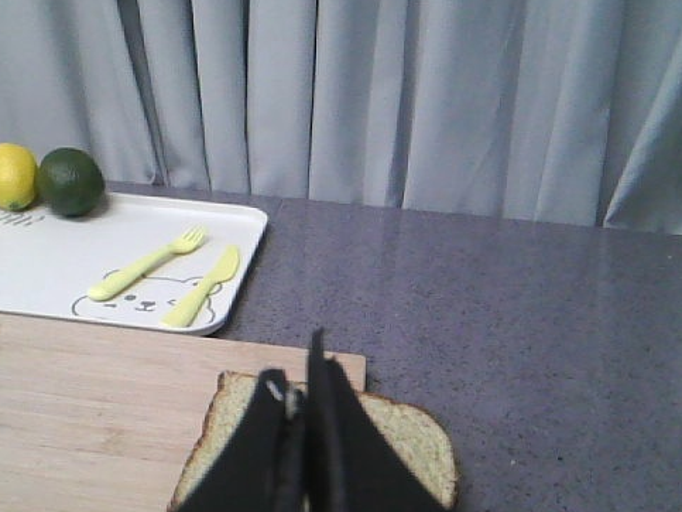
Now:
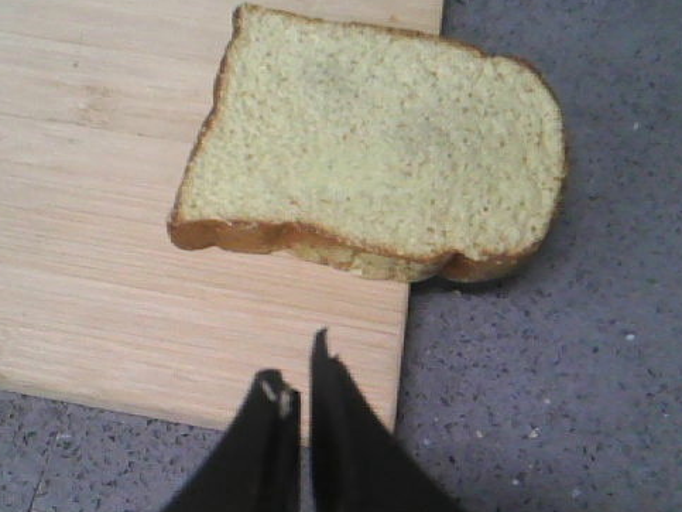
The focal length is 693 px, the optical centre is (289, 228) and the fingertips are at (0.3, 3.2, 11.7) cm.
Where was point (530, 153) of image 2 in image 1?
[430, 464]
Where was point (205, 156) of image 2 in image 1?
[196, 463]
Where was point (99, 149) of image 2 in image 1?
[114, 469]
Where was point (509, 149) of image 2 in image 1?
[415, 461]
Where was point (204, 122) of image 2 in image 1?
[195, 443]
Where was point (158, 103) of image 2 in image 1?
[160, 438]
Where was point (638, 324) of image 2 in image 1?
out of view
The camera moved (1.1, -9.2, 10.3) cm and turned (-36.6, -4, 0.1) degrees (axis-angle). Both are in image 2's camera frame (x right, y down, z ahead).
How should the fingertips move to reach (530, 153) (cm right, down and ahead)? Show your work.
Match in image 1: (430, 464)
Lens distortion: small
Without the rotation = (430, 464) rotated by (36.6, 4, -0.1) degrees = (482, 5)
Shift in y = 5 - 153 = -148 px
Pixels from centre = 5 - 228 = -223 px
Depth = (focal length * move down - pixels from centre * move ahead) / shift = (693 * (-9.2) - (-223) * 10.3) / (-148) = (-6375.6 - (-2296.9)) / (-148) = -4078.7 / (-148) = 27.6 cm
Right of the camera = (x - centre x) * depth / focal length = (530 - 289) * 27.6 / 693 = 9.6 cm
Down from the camera = (y - centre y) * depth / focal length = (153 - 228) * 27.6 / 693 = -3.0 cm
From the fingertips = (right, down, depth) - fingertips = (9.6, -3.0, 27.6) - (0.3, 3.2, 11.7) = (9.3, -6.2, 15.9) cm
Between the fingers? no
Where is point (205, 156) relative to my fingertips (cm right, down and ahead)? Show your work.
Match in image 1: (196, 463)
Lens distortion: small
Without the rotation = (196, 463) rotated by (36.6, 4, -0.1) degrees = (247, 4)
Shift in y = 4 - 156 = -152 px
Pixels from centre = 4 - 228 = -224 px
Depth = (focal length * move down - pixels from centre * move ahead) / shift = (693 * (-9.2) - (-224) * 10.3) / (-152) = (-6375.6 - (-2307.2)) / (-152) = -4068.4 / (-152) = 26.8 cm
Right of the camera = (x - centre x) * depth / focal length = (205 - 289) * 26.8 / 693 = -3.2 cm
Down from the camera = (y - centre y) * depth / focal length = (156 - 228) * 26.8 / 693 = -2.8 cm
From the fingertips = (right, down, depth) - fingertips = (-3.2, -2.8, 26.8) - (0.3, 3.2, 11.7) = (-3.5, -6.0, 15.1) cm
Between the fingers? no
